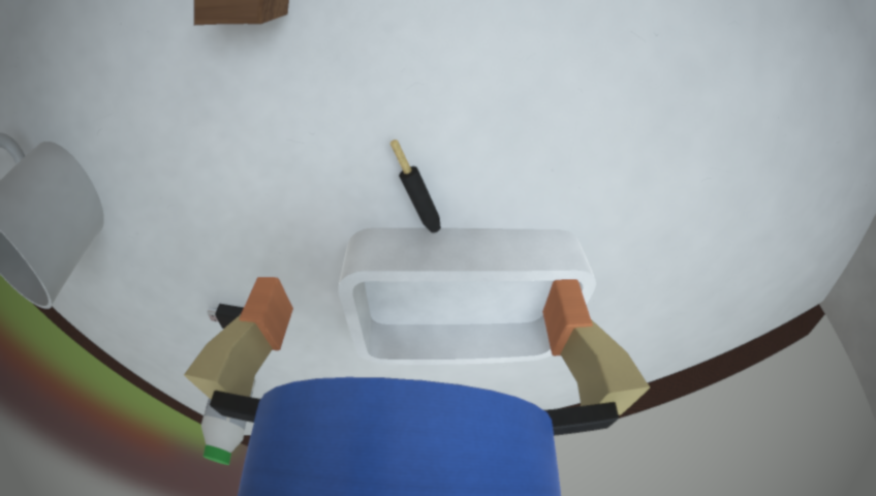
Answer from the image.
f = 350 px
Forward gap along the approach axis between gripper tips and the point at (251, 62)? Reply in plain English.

The approach-axis offset between the TCP and the point at (251, 62) is 6.9 cm.

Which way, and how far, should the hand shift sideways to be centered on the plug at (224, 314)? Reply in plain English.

The lateral offset of the plug at (224, 314) from the gripper fingertips is 16.0 cm left.

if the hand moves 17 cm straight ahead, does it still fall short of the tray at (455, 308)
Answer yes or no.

no

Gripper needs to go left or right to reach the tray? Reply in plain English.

Horizontally, the tray is offset from the gripper to the right.

